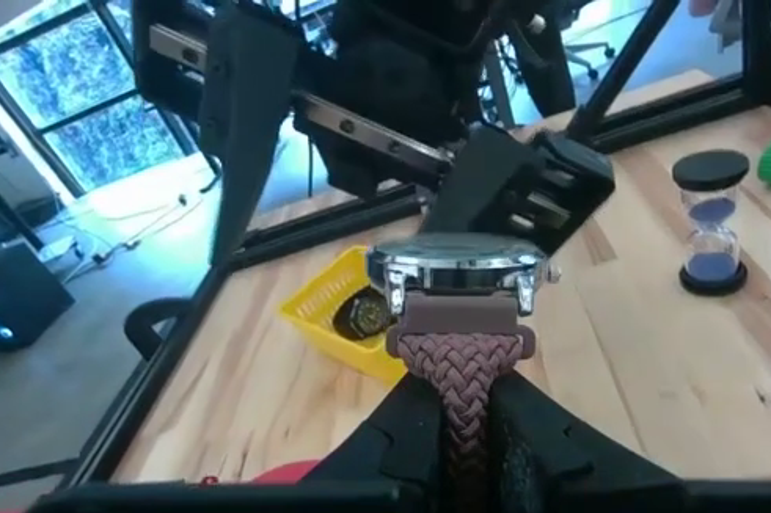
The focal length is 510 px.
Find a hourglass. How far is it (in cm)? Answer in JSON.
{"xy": [710, 171], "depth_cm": 33.7}
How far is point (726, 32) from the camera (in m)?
2.051
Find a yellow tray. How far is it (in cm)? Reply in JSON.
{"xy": [311, 305], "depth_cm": 50.7}
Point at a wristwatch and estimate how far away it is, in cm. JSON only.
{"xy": [459, 281], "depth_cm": 9.3}
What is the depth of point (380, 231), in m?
0.677
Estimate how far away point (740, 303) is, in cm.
36.9
